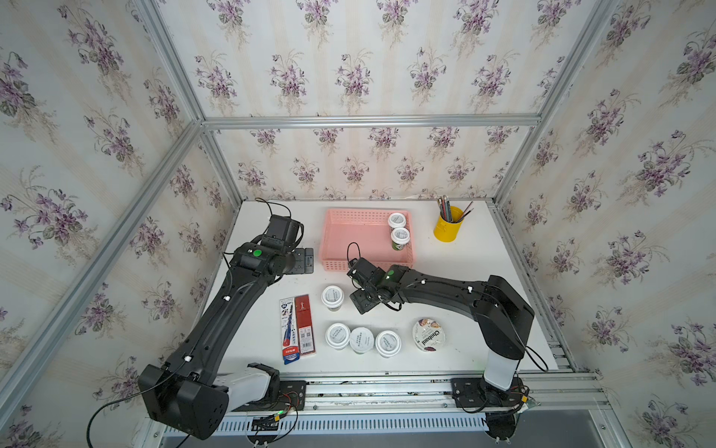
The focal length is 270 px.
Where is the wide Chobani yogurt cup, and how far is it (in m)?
(429, 335), 0.808 m
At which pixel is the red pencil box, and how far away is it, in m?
(305, 333), 0.843 m
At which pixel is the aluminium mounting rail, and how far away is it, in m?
(384, 396), 0.760 m
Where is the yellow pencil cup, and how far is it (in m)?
(443, 231), 1.030 m
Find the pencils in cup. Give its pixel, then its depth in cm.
(445, 207), 101.0 cm
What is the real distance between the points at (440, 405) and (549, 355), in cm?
37.6
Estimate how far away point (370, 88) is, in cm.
91.2
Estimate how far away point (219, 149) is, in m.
1.04
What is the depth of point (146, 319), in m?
0.74
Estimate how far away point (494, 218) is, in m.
1.19
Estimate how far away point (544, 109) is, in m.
0.94
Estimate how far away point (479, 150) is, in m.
1.09
